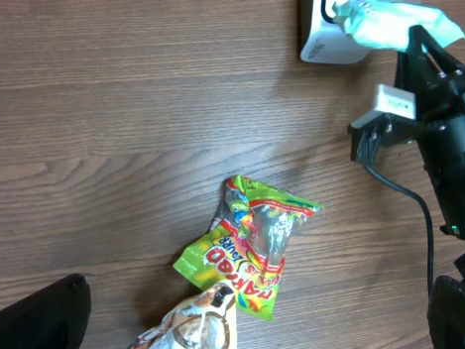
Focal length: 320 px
sideways move needed to align with the colorful candy bag near (237, 253) in centimetres? Count right as positive. -2.1
Would moving the gripper 50 centimeters in its pointing direction leave it still before the colorful candy bag near (237, 253)? no
